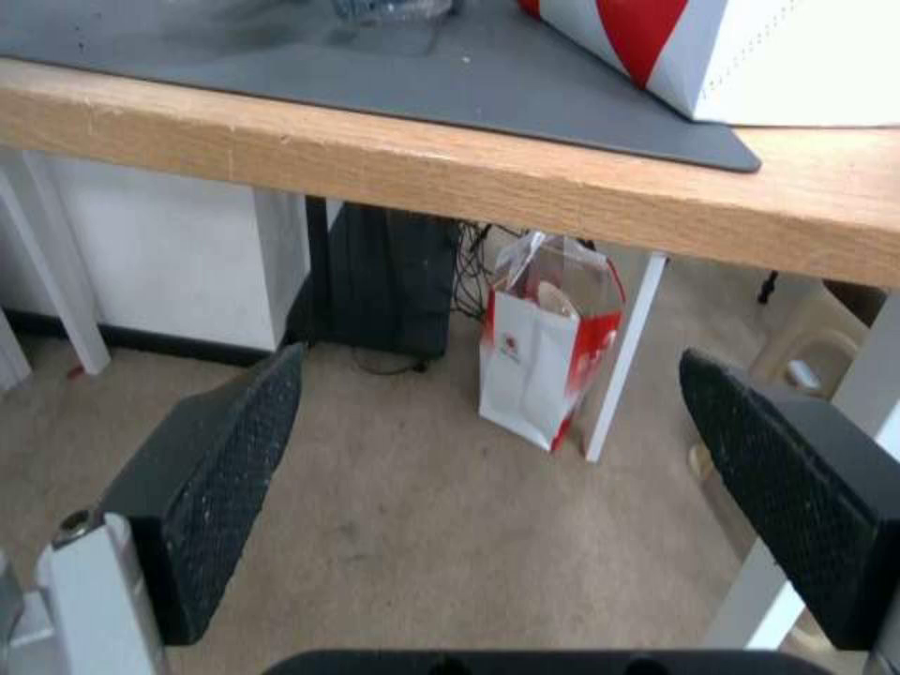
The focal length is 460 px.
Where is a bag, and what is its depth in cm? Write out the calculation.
Location: (558, 296)
Edge pixels: (487, 307), (598, 365)
Apparent size = √((598 - 487)² + (365 - 307)²) = 125 px
True size ≈ 28.0 cm
Distance from the camera = focal length · true size / apparent size = 460 · 28.0 / 125 = 103.0 cm
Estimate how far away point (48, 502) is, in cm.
97.6
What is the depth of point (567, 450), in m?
1.173
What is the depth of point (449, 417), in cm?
120.5
